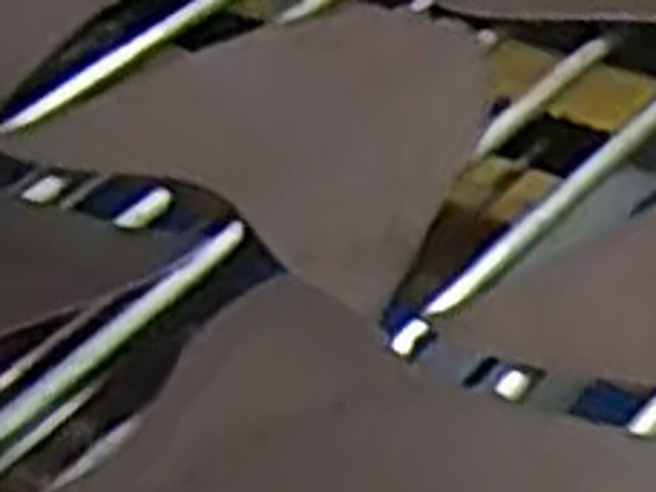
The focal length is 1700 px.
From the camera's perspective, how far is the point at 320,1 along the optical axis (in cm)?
97.7

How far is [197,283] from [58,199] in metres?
0.129

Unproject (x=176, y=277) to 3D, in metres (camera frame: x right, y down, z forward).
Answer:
(-0.069, 0.015, 0.781)

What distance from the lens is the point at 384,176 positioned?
2.764 feet

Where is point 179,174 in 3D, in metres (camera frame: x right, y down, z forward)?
(-0.073, -0.036, 0.852)

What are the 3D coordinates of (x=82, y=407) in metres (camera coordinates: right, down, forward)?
(-0.104, 0.068, 0.719)

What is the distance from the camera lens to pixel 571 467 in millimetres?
660

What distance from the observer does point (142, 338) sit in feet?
2.460

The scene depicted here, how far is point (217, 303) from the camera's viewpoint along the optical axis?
76.5 cm

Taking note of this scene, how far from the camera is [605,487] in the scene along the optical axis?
2.129 ft

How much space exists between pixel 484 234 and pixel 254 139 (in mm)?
139

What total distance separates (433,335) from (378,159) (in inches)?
5.46

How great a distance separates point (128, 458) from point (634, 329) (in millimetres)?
225

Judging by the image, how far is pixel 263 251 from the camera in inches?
31.39

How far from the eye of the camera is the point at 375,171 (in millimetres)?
845

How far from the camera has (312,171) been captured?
85.0 cm
